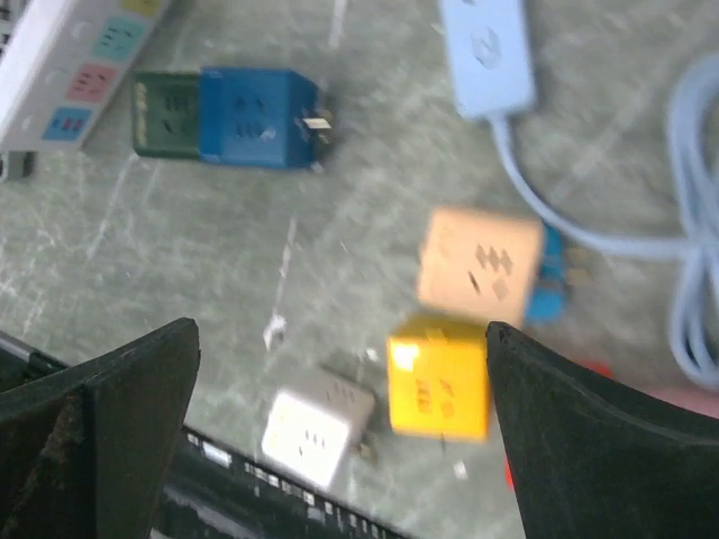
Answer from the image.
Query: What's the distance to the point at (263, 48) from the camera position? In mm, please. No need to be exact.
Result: 352 mm.
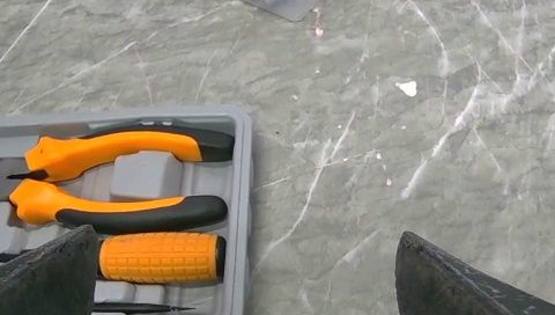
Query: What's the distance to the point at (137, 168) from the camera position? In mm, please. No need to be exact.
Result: 248 mm.
